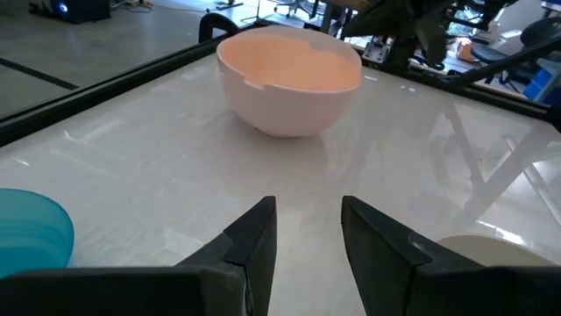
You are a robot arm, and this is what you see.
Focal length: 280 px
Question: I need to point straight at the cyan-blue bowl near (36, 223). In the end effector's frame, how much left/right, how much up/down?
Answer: left by 0.175 m, then down by 0.048 m

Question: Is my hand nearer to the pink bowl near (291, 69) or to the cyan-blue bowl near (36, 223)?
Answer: the cyan-blue bowl

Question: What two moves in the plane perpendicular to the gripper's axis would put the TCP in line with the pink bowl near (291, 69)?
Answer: right by 0.001 m, then up by 0.038 m

